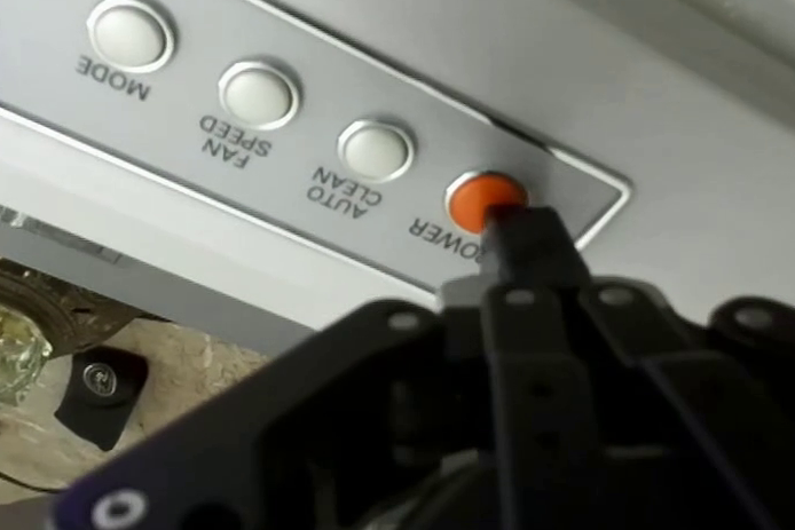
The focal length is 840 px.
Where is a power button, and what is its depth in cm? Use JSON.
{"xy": [483, 196], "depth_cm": 17.0}
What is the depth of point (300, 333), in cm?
28.2
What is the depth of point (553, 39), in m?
0.15
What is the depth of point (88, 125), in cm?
16.4
